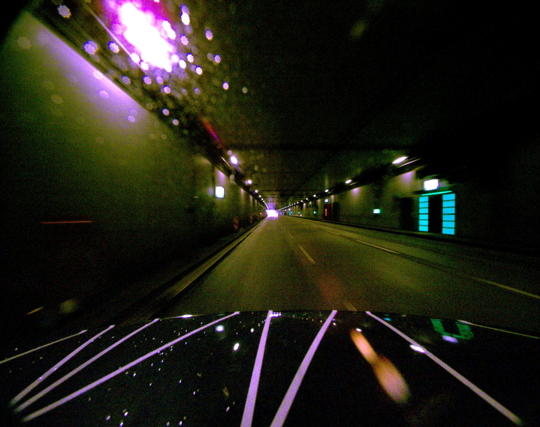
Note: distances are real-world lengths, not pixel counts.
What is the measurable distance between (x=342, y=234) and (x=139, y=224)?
11415 millimetres

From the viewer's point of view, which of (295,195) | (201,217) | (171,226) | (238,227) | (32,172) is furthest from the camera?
(295,195)

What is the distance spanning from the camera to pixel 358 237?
36.8 feet

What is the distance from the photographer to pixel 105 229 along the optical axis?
3.74 meters

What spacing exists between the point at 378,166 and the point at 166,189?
15.0 metres

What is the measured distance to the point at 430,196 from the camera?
11.1 meters

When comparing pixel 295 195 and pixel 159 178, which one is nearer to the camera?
pixel 159 178

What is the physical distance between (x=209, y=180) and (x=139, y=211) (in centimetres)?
552

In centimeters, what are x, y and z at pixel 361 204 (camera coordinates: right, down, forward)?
(943, -117, 1985)

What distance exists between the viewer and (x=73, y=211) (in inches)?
124

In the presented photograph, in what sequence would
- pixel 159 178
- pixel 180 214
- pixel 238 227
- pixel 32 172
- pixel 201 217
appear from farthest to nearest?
pixel 238 227 → pixel 201 217 → pixel 180 214 → pixel 159 178 → pixel 32 172

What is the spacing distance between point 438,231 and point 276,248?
9.72 meters

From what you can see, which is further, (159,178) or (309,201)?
(309,201)

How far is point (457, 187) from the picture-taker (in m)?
9.44

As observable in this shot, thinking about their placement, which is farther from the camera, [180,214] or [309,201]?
[309,201]

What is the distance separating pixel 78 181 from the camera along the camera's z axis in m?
3.21

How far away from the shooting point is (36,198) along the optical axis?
105 inches

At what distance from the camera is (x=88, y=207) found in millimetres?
3392

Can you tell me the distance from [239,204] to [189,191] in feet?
35.4

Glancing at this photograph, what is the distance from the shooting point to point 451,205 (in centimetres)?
974

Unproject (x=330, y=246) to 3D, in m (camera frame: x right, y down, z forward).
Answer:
(2.74, 1.44, 8.80)

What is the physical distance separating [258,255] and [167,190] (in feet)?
13.4

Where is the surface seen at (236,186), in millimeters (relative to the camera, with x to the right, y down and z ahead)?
(-3114, -2580, 17139)
